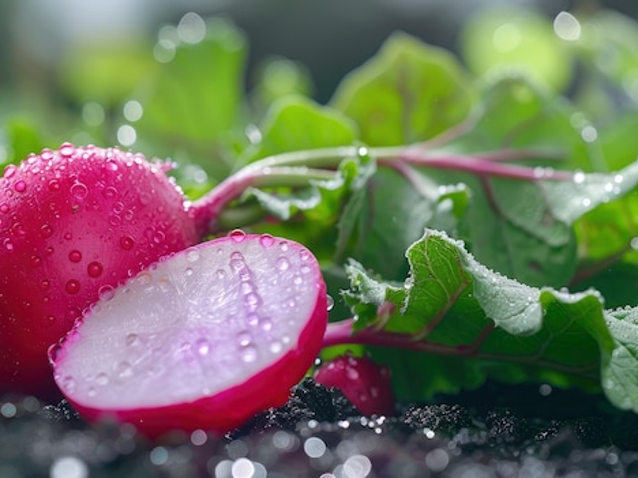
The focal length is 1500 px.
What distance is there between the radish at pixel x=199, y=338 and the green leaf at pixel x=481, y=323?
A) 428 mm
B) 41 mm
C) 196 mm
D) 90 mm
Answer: B)
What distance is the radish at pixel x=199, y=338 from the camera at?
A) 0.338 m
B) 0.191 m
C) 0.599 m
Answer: B)
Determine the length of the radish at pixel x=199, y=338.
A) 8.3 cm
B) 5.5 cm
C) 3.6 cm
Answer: C)
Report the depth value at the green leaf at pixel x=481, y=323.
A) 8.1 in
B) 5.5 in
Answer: A)
